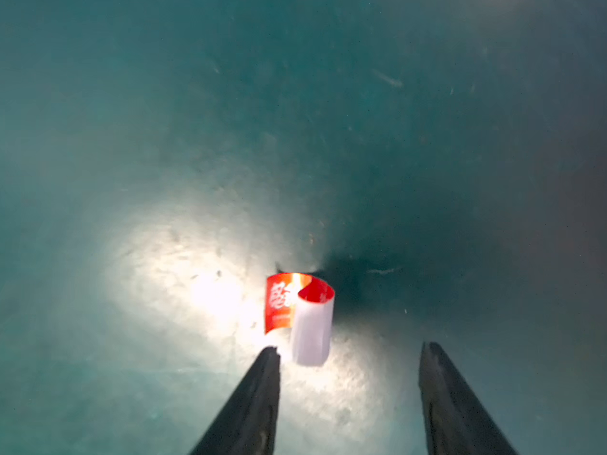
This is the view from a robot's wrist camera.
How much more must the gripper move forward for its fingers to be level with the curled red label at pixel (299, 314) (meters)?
0.020 meters
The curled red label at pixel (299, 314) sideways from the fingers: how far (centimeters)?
1.6 centimeters to the left
